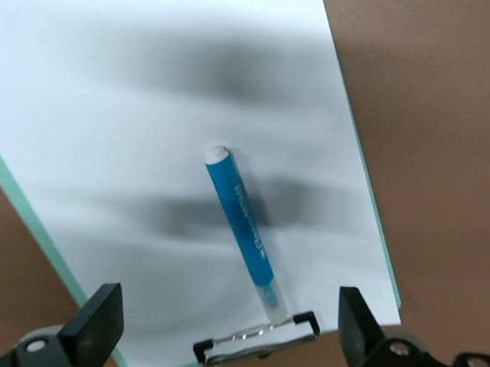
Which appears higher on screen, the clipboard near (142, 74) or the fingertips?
The clipboard near (142, 74)
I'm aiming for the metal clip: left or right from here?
Right
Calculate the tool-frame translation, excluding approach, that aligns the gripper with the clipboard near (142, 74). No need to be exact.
Left by 0.05 metres, then up by 0.10 metres
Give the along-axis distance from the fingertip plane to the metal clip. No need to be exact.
Roughly 0.10 metres
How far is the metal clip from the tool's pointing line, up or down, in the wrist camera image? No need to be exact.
Down by 0.09 metres
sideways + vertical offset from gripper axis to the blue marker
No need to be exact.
Right by 0.00 metres, then up by 0.01 metres
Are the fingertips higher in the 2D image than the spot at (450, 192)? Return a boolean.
False
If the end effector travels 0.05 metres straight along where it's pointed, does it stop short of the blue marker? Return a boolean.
True
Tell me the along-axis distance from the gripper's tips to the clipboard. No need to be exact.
Roughly 0.06 metres
